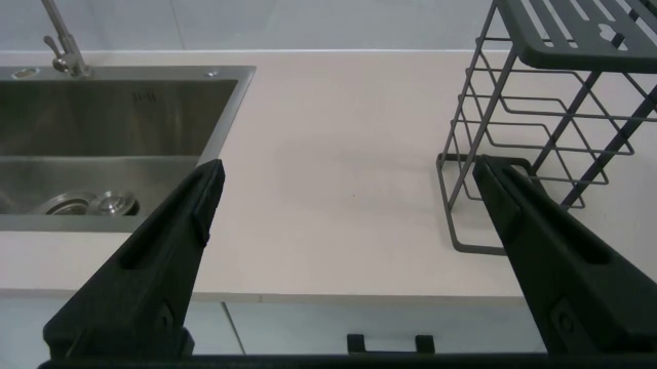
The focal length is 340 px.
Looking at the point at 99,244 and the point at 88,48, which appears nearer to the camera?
the point at 99,244

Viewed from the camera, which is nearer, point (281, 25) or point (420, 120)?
point (420, 120)

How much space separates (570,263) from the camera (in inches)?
3.14

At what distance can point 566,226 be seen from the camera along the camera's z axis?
0.091 metres

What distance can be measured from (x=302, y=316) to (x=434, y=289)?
0.136m

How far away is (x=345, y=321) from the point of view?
356mm

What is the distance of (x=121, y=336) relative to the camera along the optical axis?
65 mm

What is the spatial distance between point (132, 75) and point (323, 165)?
1.449ft

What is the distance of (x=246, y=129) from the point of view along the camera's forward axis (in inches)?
19.47

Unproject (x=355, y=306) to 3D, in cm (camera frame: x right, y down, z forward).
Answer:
(2.7, 11.7, 33.2)

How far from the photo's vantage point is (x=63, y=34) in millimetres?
589

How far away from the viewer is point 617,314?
0.067m

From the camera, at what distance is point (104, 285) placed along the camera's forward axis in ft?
0.242

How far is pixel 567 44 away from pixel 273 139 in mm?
348

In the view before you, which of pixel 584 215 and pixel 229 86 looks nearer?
pixel 584 215

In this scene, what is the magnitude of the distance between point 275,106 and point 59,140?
0.478 meters

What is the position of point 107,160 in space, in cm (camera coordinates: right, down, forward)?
(-45.2, -5.7, 68.6)

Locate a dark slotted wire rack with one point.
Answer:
[575, 32]
